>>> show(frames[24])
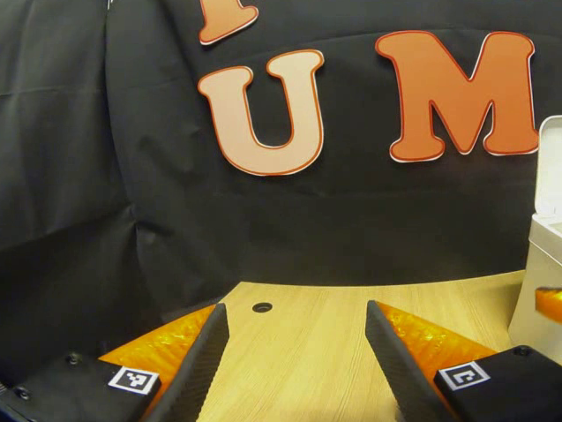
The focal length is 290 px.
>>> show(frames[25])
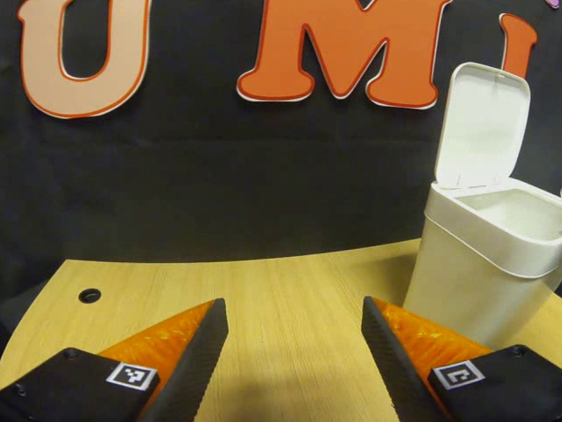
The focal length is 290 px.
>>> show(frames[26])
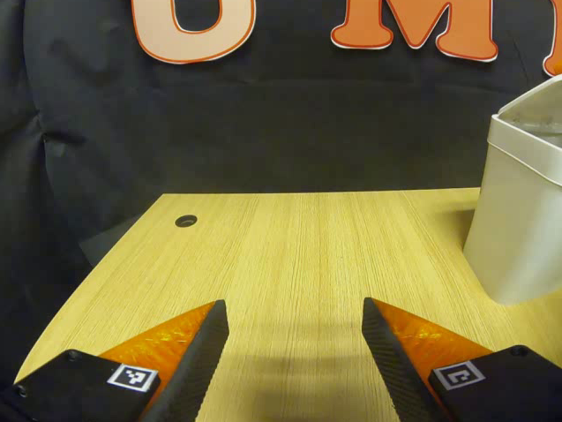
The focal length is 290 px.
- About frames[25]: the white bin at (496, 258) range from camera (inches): 9.0
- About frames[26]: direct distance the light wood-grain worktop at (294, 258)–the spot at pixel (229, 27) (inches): 19.7
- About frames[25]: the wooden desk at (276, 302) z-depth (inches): 19.6
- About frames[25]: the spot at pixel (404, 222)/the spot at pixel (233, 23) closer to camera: spot at pixel (233, 23)
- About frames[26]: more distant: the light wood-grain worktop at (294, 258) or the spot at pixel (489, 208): light wood-grain worktop at (294, 258)
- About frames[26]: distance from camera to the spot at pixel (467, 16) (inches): 13.0
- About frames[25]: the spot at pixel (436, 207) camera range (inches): 12.4
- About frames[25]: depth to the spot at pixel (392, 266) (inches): 23.3
